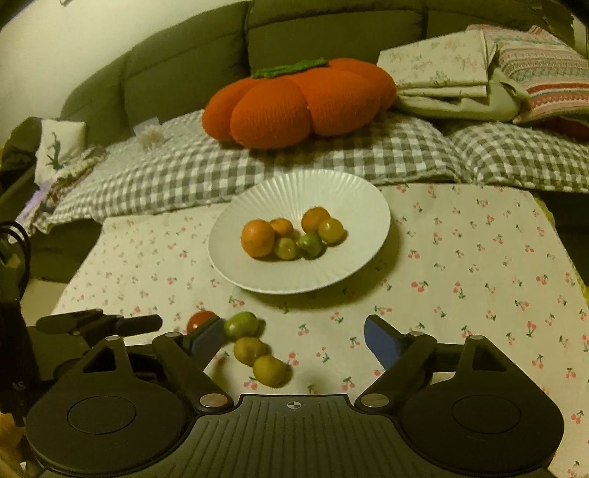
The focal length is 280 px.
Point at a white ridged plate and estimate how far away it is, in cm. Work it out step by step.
Location: (350, 198)
Edge pixels: (210, 258), (388, 206)
Size in the image = sqrt((388 - 210)^2 + (258 - 206)^2) = 185 px
True size: about 20.6 cm
Distance = focal length * true size / size in the image = 280 * 20.6 / 185 = 31.2 cm
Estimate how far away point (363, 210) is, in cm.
31.5
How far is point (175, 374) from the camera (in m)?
0.07
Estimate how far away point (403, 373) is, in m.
0.07
